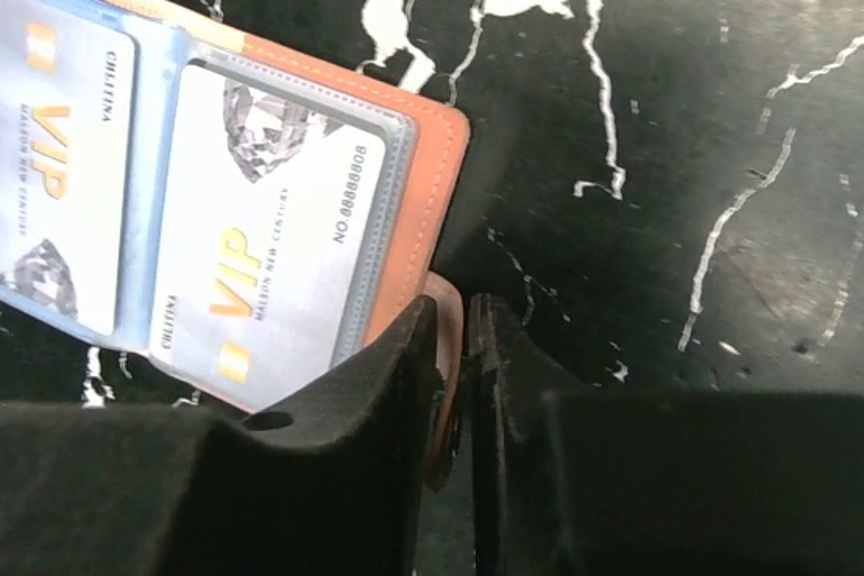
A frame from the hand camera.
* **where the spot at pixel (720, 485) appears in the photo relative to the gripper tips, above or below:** Below
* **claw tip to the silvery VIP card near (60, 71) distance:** 11.6 cm
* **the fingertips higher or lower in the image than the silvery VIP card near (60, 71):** Lower
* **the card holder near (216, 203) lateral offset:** Left: 5.9 cm
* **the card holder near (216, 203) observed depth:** 15.4 cm
